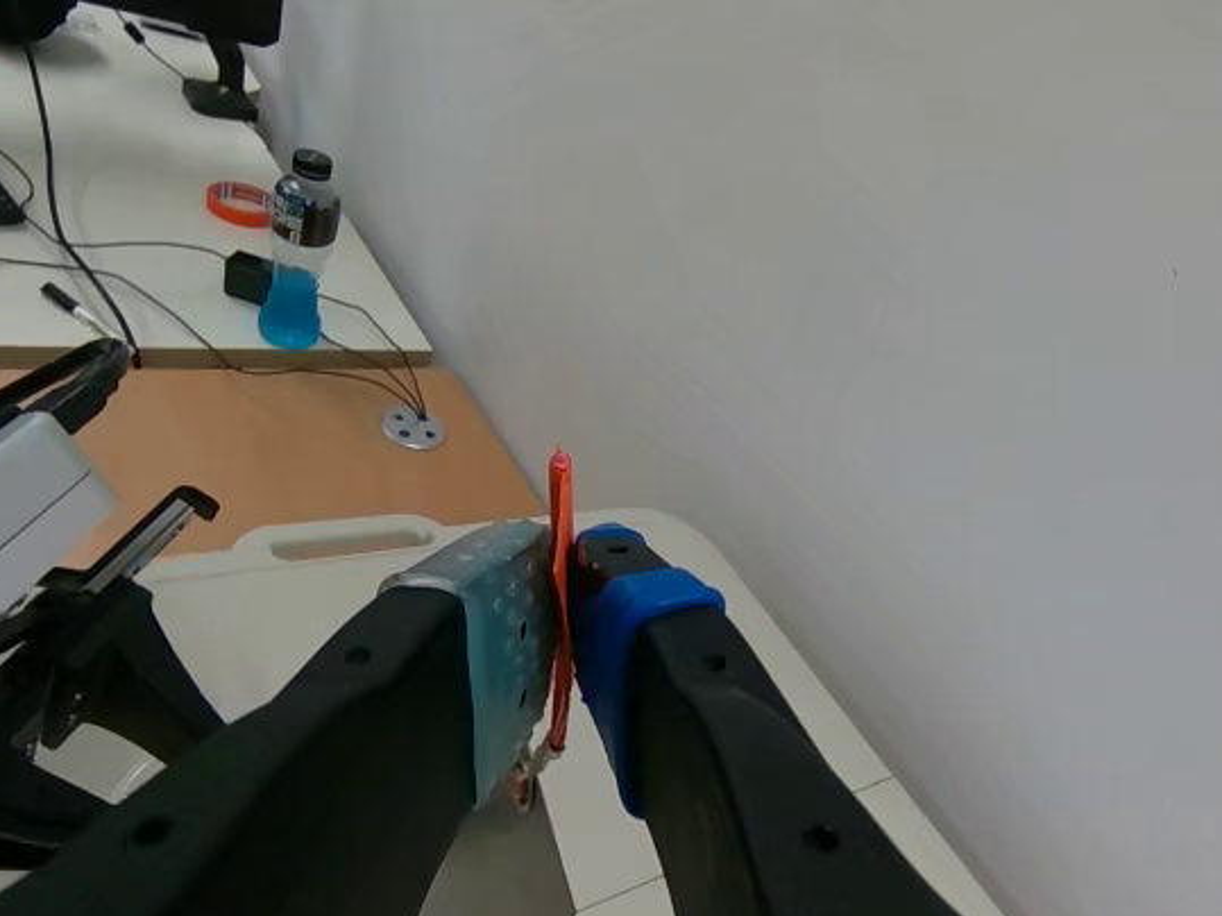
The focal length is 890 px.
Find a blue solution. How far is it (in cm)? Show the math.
Location: (289, 323)
Edges: (290, 268), (290, 348)
Apparent size = 348 - 268 = 80 px
True size: about 9.6 cm
Depth = focal length * true size / apparent size = 890 * 9.6 / 80 = 106.8 cm
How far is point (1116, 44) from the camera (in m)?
0.500
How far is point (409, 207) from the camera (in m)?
1.186
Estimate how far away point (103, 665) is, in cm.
26.0
